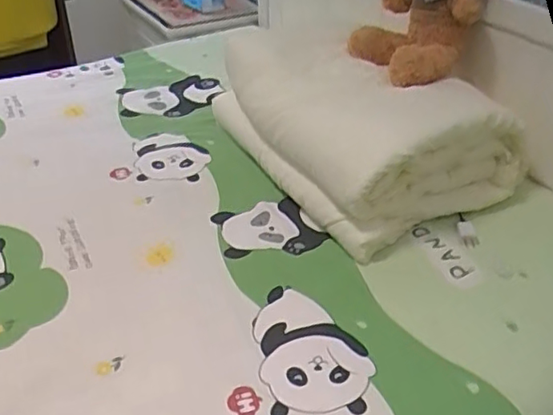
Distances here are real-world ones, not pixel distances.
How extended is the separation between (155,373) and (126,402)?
0.187 feet

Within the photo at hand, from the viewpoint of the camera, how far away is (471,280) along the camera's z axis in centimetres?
99.8

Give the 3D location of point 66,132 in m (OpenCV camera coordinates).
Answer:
(-0.478, -0.171, 1.343)

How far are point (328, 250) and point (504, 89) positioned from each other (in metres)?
0.530

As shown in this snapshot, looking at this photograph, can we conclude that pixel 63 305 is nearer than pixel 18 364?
No

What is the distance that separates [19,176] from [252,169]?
47.3 cm

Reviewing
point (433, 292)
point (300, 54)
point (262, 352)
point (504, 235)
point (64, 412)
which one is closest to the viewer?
point (64, 412)

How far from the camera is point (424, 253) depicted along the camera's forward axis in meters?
1.030

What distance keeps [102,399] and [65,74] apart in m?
1.086

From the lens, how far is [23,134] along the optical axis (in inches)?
52.77

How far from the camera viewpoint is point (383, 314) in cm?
92.4

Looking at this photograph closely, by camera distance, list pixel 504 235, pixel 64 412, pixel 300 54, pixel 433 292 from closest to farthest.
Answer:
pixel 64 412, pixel 433 292, pixel 504 235, pixel 300 54

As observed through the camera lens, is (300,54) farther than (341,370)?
Yes

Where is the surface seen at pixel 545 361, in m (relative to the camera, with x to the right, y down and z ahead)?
(0.398, 0.228, 0.873)

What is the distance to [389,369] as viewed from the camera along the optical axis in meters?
0.849

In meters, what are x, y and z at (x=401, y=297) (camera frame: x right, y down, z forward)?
(0.203, 0.146, 0.956)

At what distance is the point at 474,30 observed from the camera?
1.134 metres

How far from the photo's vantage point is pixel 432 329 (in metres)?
0.905

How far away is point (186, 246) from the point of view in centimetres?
107.2

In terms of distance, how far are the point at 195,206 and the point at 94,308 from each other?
30.1cm

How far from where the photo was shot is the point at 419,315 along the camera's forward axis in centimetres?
92.8

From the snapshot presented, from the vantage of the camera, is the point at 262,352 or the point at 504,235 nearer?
the point at 262,352

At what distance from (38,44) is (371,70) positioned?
1.336 metres
